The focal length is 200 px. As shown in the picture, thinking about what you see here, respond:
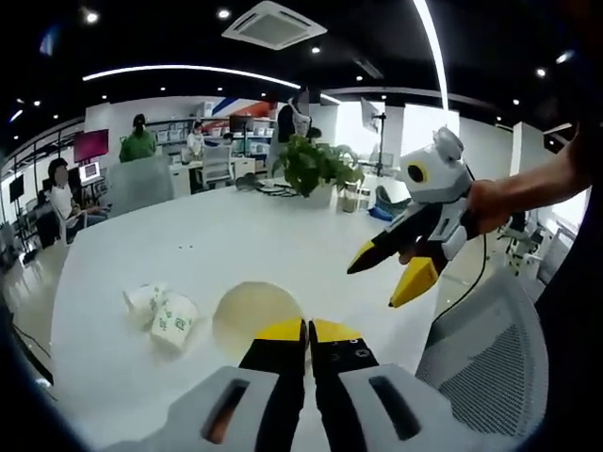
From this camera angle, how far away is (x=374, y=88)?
4.031 metres

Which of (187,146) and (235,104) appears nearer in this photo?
(187,146)

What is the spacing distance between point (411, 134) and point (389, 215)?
513.1 cm

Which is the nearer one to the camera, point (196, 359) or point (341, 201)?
point (196, 359)

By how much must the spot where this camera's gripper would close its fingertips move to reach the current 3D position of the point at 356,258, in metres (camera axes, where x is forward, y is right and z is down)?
(0.117, 0.065, -0.010)

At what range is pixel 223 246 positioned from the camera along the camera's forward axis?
1.710 ft

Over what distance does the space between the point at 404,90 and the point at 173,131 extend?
219.30 inches

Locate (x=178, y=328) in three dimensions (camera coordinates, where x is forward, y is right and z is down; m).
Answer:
(0.214, -0.184, 0.146)

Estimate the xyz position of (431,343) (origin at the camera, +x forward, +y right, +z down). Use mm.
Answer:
(269, 231, 218)

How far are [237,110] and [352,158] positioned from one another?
5539mm

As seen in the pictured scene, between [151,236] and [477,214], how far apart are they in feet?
2.693

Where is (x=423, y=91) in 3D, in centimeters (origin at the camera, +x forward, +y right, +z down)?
(332.0, 278.0, -320.8)

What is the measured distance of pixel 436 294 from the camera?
365 millimetres

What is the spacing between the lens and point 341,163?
77.9 centimetres

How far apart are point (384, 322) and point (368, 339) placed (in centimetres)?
5.2

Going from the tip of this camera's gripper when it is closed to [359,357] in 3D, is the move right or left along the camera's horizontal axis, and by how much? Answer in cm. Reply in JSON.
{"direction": "right", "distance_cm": 2.3}

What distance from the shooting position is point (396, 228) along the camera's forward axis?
0.230 metres

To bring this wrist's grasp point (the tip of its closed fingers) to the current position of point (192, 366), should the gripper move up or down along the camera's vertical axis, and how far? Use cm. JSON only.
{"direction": "down", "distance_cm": 15.4}

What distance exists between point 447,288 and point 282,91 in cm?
625.3

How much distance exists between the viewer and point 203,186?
258.5 cm

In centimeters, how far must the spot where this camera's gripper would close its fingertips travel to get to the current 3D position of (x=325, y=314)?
23.3

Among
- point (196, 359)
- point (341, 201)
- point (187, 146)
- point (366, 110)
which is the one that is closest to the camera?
point (196, 359)

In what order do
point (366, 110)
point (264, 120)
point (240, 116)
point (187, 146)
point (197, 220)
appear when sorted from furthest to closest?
1. point (264, 120)
2. point (240, 116)
3. point (187, 146)
4. point (366, 110)
5. point (197, 220)

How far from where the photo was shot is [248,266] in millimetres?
451

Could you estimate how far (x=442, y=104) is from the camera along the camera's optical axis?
3.561 m

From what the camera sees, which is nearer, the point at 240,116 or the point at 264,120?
the point at 240,116

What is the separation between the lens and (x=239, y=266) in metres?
0.443
